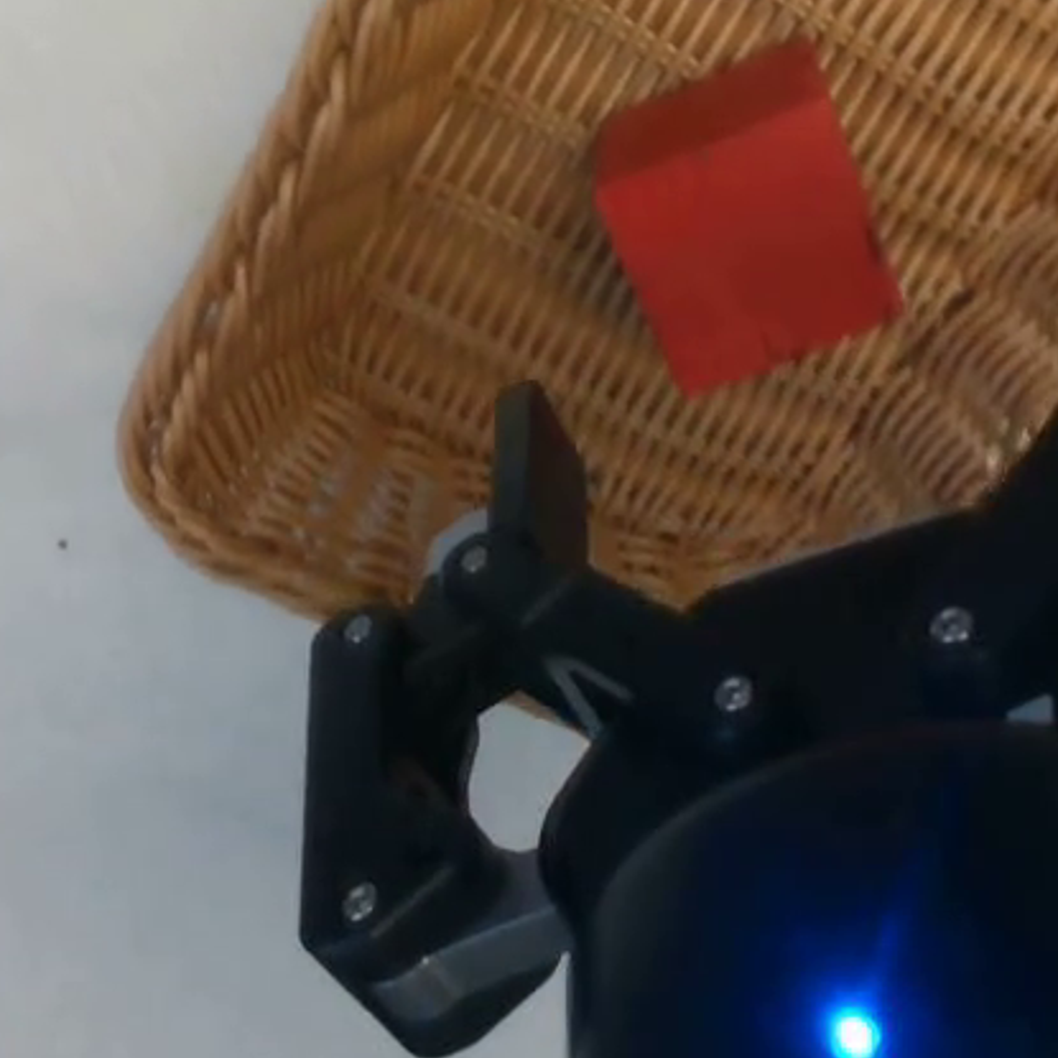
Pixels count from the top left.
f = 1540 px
Determine whether the cube at (743, 212) is wider than 11 cm. Answer yes or no.
no
distance from camera to the cube at (743, 212) (centimetres)?
30.2
